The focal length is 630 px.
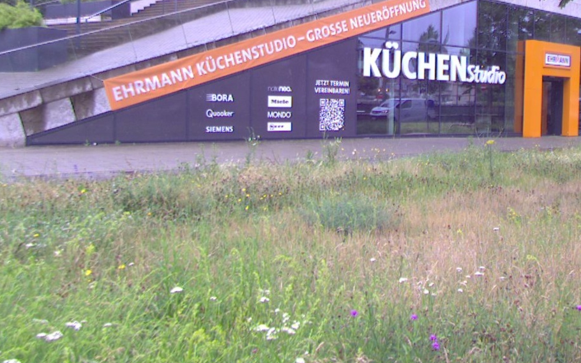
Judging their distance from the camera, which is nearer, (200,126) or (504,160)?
(504,160)

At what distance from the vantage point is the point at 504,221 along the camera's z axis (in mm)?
6360

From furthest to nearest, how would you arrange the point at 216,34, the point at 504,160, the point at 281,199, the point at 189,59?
1. the point at 216,34
2. the point at 189,59
3. the point at 504,160
4. the point at 281,199

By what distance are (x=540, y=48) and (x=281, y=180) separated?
68.5ft

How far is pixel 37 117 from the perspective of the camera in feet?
52.2

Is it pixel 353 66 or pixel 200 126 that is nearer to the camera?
pixel 200 126

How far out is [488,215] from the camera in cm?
711

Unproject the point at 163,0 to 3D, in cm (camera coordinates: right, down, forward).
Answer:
(-526, -722, 2635)

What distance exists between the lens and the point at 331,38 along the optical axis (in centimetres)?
2019

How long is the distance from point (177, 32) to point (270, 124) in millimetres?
4306

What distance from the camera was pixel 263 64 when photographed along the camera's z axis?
1909 centimetres

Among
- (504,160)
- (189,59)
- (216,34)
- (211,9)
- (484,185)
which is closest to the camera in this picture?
(484,185)

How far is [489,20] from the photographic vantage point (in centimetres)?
4351

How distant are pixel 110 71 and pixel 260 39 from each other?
14.8 feet

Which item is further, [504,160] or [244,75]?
[244,75]

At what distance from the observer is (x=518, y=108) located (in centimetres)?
2638

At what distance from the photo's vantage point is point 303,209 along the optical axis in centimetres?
669

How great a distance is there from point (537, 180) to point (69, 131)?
1155 cm

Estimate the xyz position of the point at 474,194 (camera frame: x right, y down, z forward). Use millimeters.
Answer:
(2384, 166, 8094)

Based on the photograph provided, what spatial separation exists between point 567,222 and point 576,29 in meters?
47.0

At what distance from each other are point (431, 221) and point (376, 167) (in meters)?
3.72

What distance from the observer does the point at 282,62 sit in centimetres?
1936

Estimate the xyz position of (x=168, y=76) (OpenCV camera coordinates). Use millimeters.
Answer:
(-3287, -2772, 17487)
